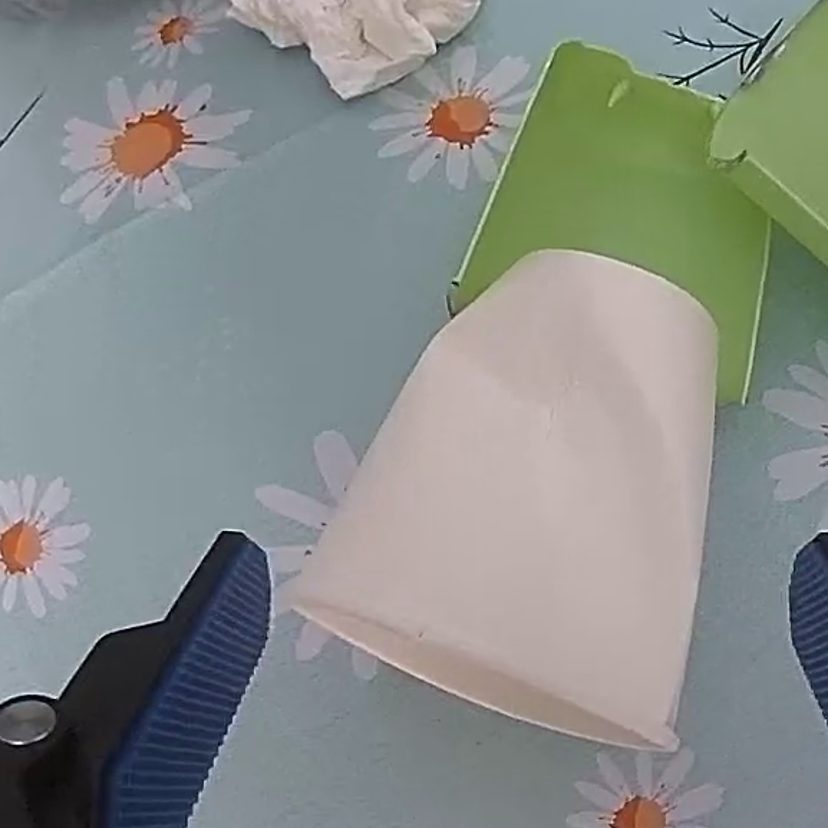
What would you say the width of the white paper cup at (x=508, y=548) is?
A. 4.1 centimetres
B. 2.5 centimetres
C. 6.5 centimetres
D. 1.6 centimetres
C
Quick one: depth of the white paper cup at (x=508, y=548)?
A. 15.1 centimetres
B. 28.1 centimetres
A
